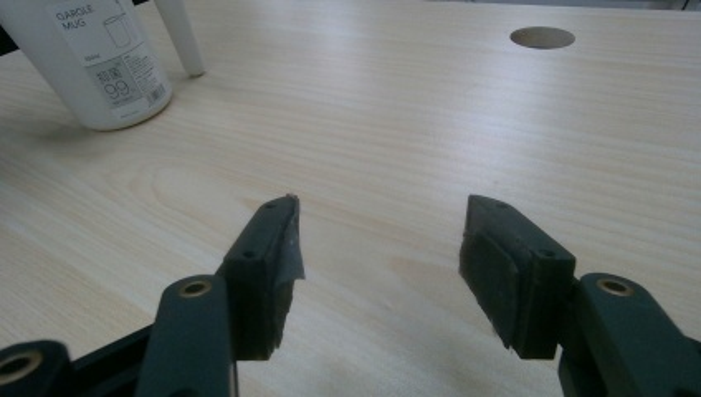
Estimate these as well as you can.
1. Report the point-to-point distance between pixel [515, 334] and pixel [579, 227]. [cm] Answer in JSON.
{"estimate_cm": 9.5}
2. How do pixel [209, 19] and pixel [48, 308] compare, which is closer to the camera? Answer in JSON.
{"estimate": "pixel [48, 308]"}
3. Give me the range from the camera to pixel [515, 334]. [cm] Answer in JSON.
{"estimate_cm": 7.3}
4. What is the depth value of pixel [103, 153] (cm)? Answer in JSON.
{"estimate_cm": 23.5}
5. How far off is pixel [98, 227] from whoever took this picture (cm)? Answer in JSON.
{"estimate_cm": 18.5}
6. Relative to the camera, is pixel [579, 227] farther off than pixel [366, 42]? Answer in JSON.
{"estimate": false}
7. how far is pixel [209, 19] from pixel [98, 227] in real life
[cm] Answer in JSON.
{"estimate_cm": 32.2}
